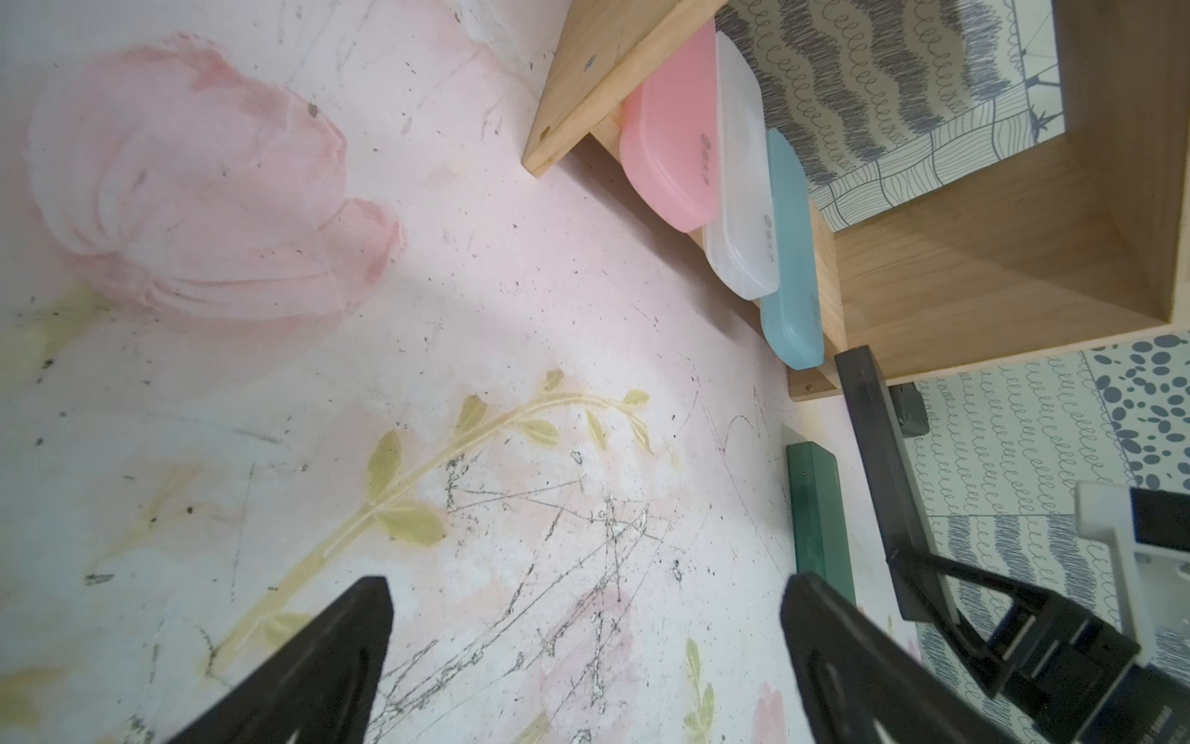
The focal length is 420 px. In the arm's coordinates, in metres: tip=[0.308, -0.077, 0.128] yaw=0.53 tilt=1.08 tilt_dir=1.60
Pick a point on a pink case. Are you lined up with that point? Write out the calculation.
Pink case: pixel (671, 125)
Where the gripper would land if lowered straight down: (407, 580)
Gap right in the picture ≈ 0.078 m
Gap up in the picture ≈ 0.222 m
Picture right, in the arm's axes = (cos(yaw), sin(yaw)) = (cos(0.53), sin(0.53)) = (0.863, 0.506)
Picture up, in the arm's axes = (-sin(yaw), cos(yaw)) = (-0.506, 0.863)
Move = gap right × picture right + gap up × picture up = 0.078 × (0.863, 0.506) + 0.222 × (-0.506, 0.863) = (-0.045, 0.231) m
New position = tip + move = (0.308, -0.077) + (-0.045, 0.231) = (0.263, 0.154) m
Length of the move = √((-0.045)² + 0.231²) = 0.235 m
Lined up (within 0.02 m)? 0.235 ≥ 0.02, so no
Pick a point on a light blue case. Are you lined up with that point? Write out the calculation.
Light blue case: pixel (791, 316)
Where the gripper would land if lowered straight down: (407, 580)
Gap right in the picture ≈ 0.220 m
Gap up in the picture ≈ 0.161 m
Picture right, in the arm's axes = (cos(yaw), sin(yaw)) = (cos(0.53), sin(0.53)) = (0.863, 0.506)
Picture up, in the arm's axes = (-sin(yaw), cos(yaw)) = (-0.506, 0.863)
Move = gap right × picture right + gap up × picture up = 0.220 × (0.863, 0.506) + 0.161 × (-0.506, 0.863) = (0.108, 0.250) m
New position = tip + move = (0.308, -0.077) + (0.108, 0.250) = (0.416, 0.173) m
Length of the move = √(0.108² + 0.250²) = 0.272 m
Lined up (within 0.02 m)? 0.272 ≥ 0.02, so no
